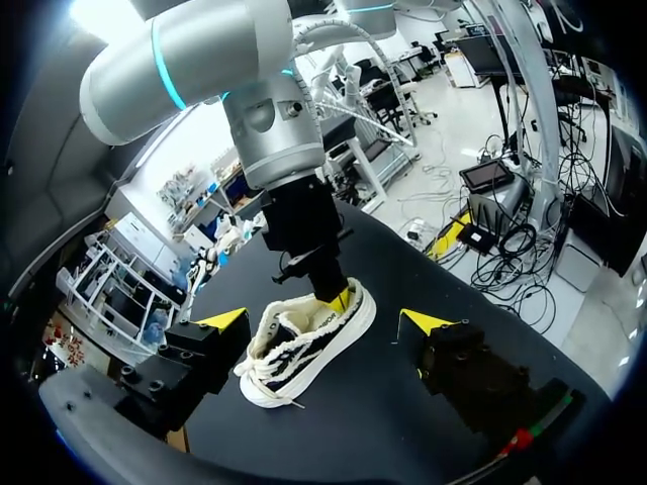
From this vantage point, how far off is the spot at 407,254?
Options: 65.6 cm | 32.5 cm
32.5 cm
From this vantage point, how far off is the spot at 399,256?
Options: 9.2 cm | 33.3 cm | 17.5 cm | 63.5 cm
33.3 cm
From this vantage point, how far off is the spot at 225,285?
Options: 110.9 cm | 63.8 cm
63.8 cm
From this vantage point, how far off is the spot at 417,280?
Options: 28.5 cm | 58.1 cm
28.5 cm
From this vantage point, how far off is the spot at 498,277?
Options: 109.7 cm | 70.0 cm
70.0 cm
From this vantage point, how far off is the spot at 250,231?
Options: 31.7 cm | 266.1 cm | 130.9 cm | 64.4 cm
130.9 cm
